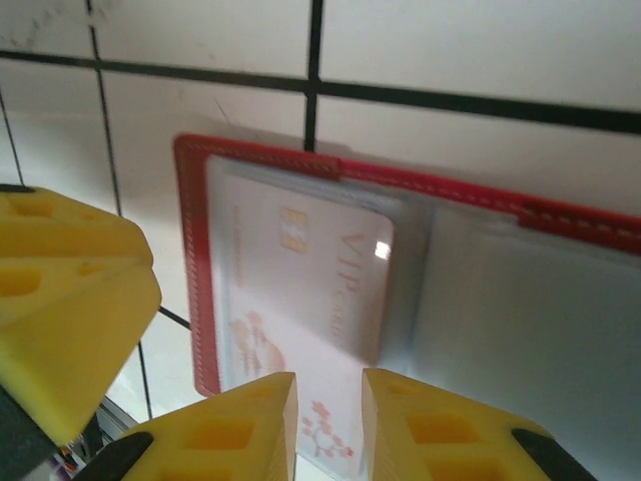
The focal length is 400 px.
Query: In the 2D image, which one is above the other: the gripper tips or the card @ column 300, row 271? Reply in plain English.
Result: The card @ column 300, row 271 appears above the gripper tips in the 2D image.
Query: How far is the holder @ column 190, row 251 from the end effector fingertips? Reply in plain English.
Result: Approximately 7.6 cm.
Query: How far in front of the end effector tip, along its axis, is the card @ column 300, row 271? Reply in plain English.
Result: Something like 2.5 cm.
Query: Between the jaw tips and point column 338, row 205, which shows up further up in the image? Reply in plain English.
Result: Point column 338, row 205 is further up in the image.
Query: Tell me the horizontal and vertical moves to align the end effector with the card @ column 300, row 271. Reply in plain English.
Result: The offset is 0.7 cm left and 1.8 cm up.
